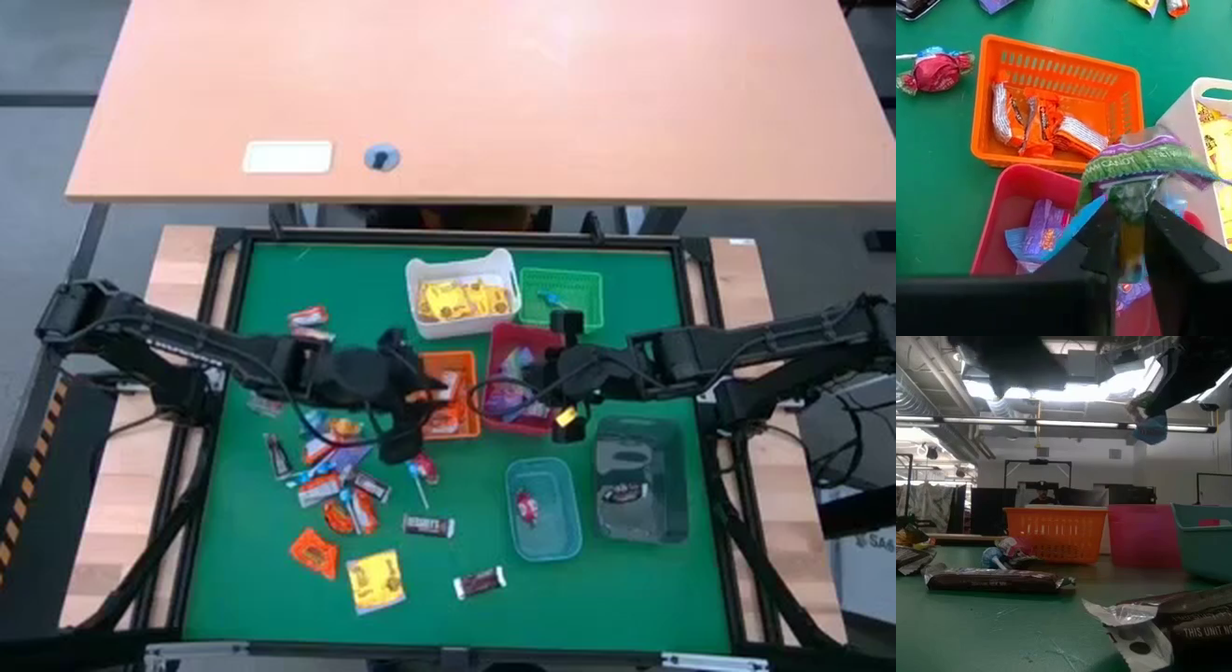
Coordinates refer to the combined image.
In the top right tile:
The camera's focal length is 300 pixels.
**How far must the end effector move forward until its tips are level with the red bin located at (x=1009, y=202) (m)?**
0.151 meters in the pointing direction.

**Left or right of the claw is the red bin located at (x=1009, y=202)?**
Should be left.

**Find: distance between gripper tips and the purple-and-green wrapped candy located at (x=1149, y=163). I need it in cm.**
Around 2.1 centimeters to the purple-and-green wrapped candy located at (x=1149, y=163).

